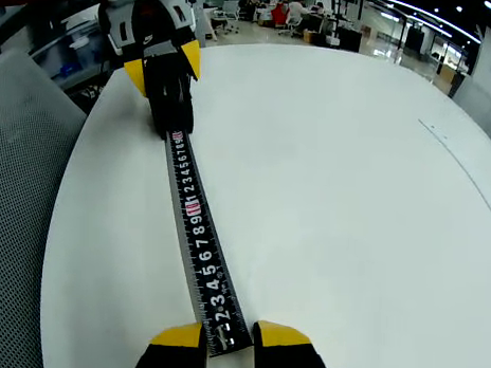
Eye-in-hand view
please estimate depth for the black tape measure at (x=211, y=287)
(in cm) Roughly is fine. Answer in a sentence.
From the lens, the black tape measure at (x=211, y=287) is about 13cm away.

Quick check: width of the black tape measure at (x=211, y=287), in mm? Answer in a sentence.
The true width of the black tape measure at (x=211, y=287) is 25mm.

